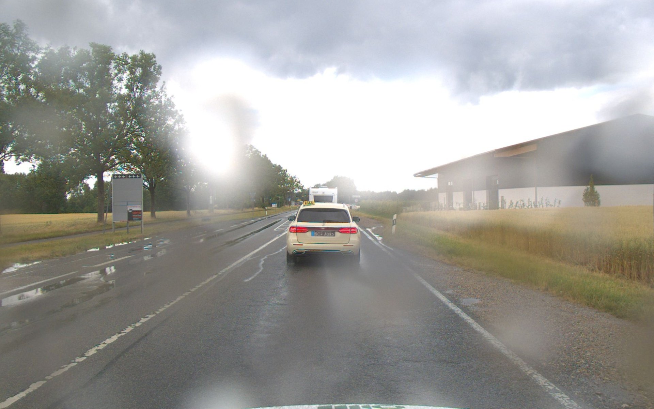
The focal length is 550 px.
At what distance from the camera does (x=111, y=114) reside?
40366mm

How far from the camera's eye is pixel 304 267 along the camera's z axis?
12.7 m

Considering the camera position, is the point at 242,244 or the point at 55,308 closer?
the point at 55,308

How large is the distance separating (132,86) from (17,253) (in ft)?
76.1

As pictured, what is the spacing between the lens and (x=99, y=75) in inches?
1644

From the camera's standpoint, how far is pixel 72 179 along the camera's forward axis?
3812 centimetres

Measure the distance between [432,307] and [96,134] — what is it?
128ft

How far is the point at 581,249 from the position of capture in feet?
50.9

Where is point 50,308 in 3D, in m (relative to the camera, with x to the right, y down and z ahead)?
(-4.22, 1.53, 8.23)

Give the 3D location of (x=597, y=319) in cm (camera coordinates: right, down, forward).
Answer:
(379, 161, 786)

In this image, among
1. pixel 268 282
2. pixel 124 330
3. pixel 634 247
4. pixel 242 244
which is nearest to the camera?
pixel 124 330

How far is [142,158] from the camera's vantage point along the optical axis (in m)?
41.5

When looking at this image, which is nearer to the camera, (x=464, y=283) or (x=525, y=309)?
(x=525, y=309)

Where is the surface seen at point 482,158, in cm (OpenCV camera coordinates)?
(2086, -565, 7646)

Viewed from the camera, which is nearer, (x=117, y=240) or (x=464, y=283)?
(x=464, y=283)

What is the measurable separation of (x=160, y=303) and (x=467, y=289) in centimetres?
540

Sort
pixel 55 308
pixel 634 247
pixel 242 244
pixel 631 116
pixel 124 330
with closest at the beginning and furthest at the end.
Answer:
1. pixel 124 330
2. pixel 55 308
3. pixel 634 247
4. pixel 242 244
5. pixel 631 116

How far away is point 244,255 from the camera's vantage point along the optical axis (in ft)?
51.9

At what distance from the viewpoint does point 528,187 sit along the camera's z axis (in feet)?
216

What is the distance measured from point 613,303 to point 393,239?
12387mm

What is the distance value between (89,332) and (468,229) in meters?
23.4

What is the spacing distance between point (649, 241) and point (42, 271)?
14434mm

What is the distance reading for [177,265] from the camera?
1355cm
